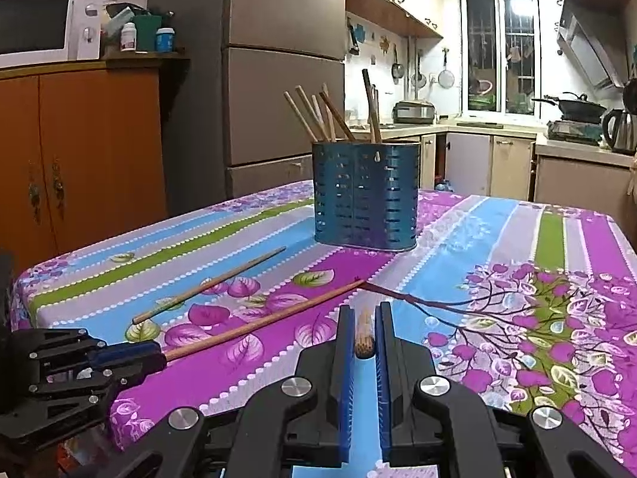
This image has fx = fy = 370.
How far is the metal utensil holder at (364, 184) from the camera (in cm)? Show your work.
Physical size ≈ 13.8 cm
Opposite edges: (314, 196), (416, 197)
Size in pixels = √((416 - 314)² + (197 - 196)²) = 102 px
Distance = focal length · physical size / size in pixels = 370 · 13.8 / 102 = 50.1 cm
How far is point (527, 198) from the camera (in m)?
2.807
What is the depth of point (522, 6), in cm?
288.5
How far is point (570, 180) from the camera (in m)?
1.394
